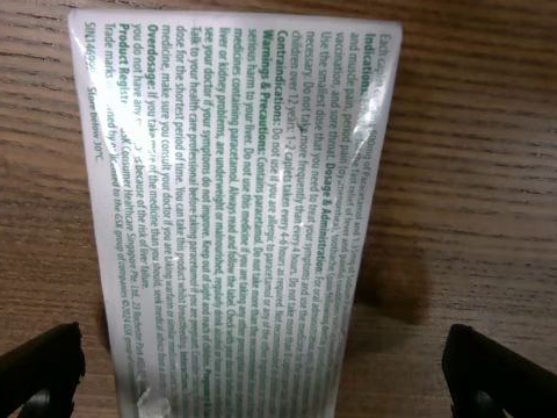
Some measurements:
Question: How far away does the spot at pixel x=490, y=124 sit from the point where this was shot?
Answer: 8.9 cm

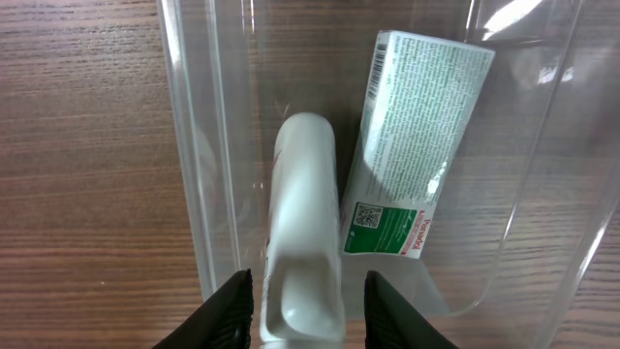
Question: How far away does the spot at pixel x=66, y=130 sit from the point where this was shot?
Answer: 18.1 cm

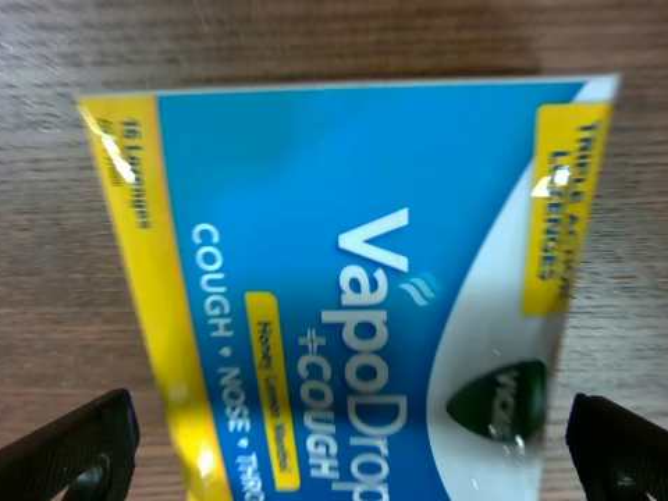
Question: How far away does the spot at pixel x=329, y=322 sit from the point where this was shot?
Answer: 7.6 cm

